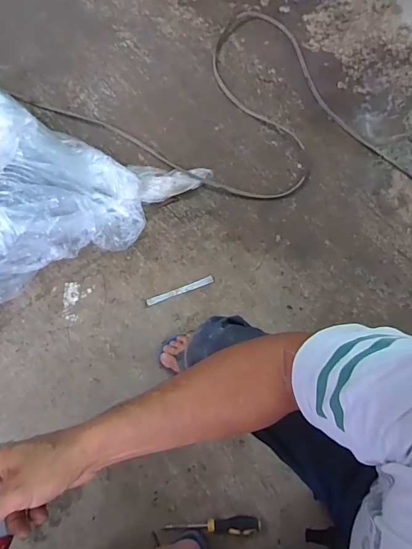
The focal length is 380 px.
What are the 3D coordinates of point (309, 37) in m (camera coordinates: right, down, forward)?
(0.350, -0.799, 1.288)

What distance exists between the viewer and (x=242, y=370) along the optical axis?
0.381 m

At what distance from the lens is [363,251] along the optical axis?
105.0 centimetres

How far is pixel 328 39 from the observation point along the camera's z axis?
1.286m

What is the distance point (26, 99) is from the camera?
1144 millimetres

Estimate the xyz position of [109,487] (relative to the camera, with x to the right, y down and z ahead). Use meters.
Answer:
(-0.219, 0.481, 0.866)

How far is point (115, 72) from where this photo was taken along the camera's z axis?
1206 millimetres

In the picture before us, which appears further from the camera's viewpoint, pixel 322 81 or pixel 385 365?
pixel 322 81

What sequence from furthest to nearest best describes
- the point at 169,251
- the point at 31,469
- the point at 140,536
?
the point at 169,251
the point at 140,536
the point at 31,469

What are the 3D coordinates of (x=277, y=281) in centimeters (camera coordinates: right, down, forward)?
(18.9, 1.9, 101.4)

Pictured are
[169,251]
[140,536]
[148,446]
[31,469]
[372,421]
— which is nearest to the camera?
[372,421]

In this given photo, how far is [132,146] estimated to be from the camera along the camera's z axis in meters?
1.117

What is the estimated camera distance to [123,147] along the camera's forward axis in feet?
3.653

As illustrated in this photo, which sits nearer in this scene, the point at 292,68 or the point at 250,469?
the point at 250,469

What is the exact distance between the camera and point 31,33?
1233 millimetres

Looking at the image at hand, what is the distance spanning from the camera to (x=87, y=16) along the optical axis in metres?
1.269

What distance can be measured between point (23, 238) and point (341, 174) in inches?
34.59

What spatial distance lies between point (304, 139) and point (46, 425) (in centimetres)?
104.8

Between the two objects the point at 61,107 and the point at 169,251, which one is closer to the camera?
the point at 169,251

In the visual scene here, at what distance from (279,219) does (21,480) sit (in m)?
0.891

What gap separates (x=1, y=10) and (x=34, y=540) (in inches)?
61.17

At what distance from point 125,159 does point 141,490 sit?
86.0cm

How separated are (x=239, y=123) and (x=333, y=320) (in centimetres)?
64.5
